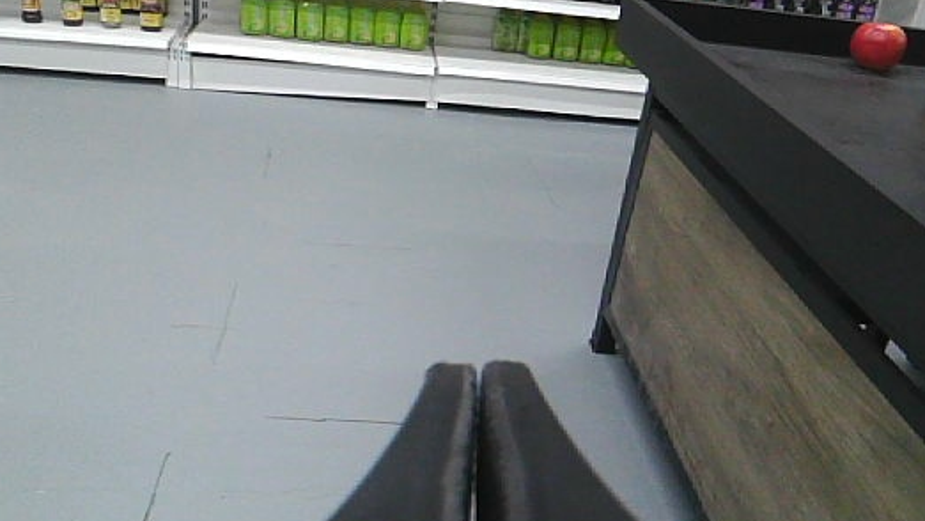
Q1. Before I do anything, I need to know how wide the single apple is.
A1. 0.10 m.

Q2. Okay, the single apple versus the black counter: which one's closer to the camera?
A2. The black counter.

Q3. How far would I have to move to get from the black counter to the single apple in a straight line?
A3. 0.80 m.

